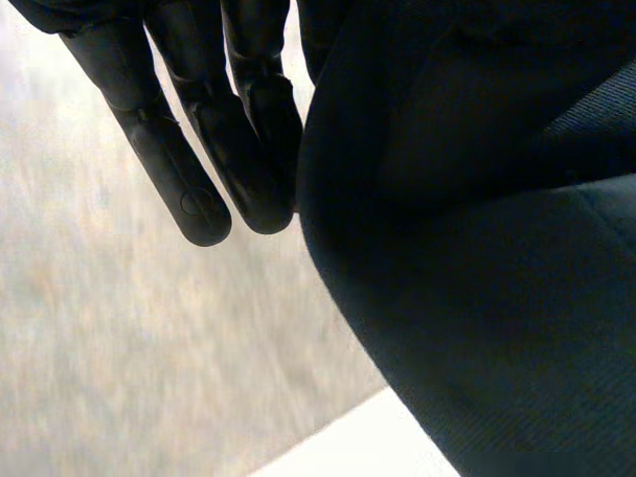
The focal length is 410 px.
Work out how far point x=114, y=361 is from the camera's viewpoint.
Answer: Around 58.2 cm.
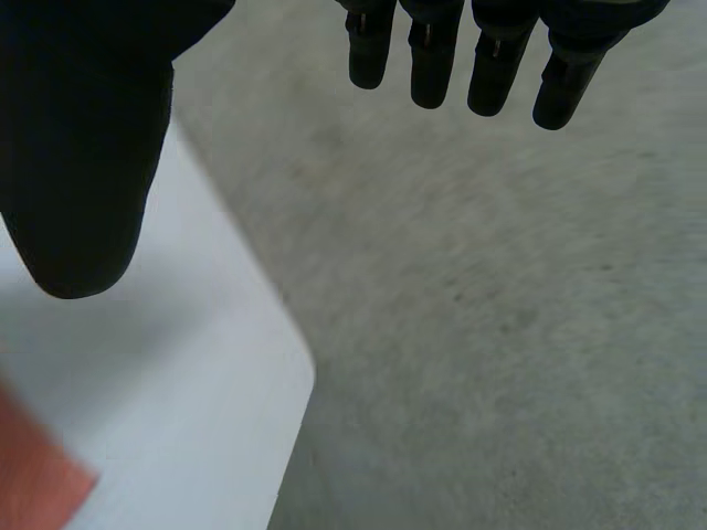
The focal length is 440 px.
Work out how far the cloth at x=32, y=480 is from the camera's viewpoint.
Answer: Around 21.1 cm.
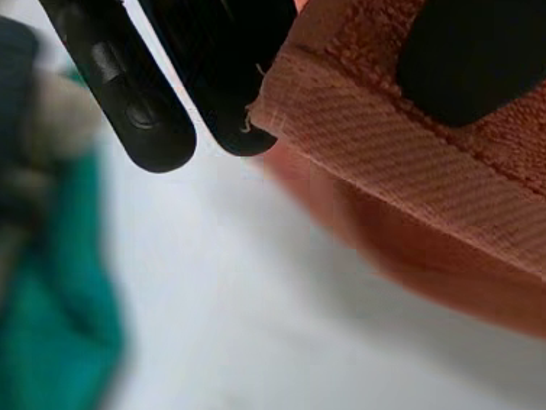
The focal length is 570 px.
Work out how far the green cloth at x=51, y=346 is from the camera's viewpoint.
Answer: Around 28.7 cm.
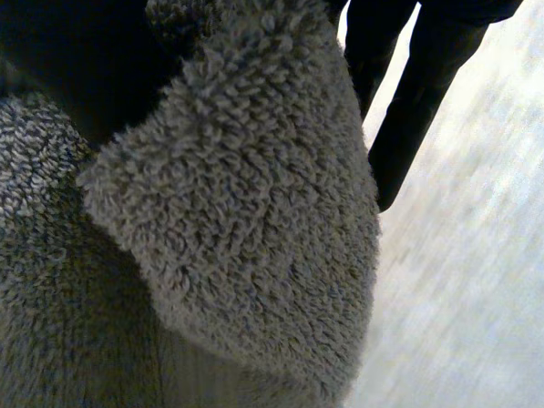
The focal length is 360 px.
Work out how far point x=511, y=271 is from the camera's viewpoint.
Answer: Around 48.9 cm.
